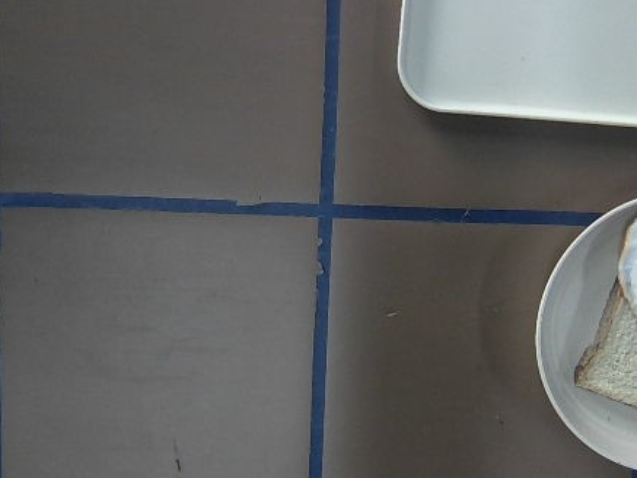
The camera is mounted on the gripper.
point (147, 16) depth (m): 0.482
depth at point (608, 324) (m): 0.468
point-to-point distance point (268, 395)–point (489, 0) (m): 0.322
